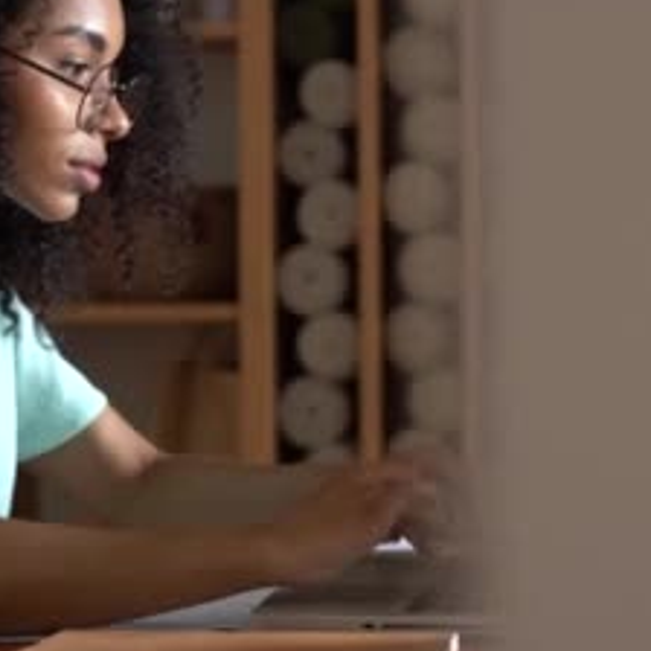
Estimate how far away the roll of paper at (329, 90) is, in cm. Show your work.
Edges: (328, 59), (329, 128)
Actual size ≈ 9.3 cm
Apparent size = √((329 − 328)² + (128 − 59)²) = 69 px
Focal length ≈ 2110 px
Distance = focal length × actual size / apparent size = 2110 × 9.3 / 69 = 284.4 cm
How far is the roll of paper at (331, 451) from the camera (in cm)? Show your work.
Edges: (302, 460), (352, 447)
Actual size ≈ 7.0 cm
Apparent size = √((352 − 302)² + (460 − 447)²) = 52 px
Distance = focal length × actual size / apparent size = 2110 × 7.0 / 52 = 284.0 cm
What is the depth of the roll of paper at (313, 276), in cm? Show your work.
Edges: (278, 280), (349, 280)
Actual size ≈ 9.8 cm
Apparent size = 349 − 278 = 71 px
Distance = focal length × actual size / apparent size = 2110 × 9.8 / 71 = 291.2 cm
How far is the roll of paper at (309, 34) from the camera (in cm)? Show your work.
Edges: (299, 1), (299, 68)
Actual size ≈ 9.2 cm
Apparent size = 68 − 1 = 67 px
Distance = focal length × actual size / apparent size = 2110 × 9.2 / 67 = 289.7 cm
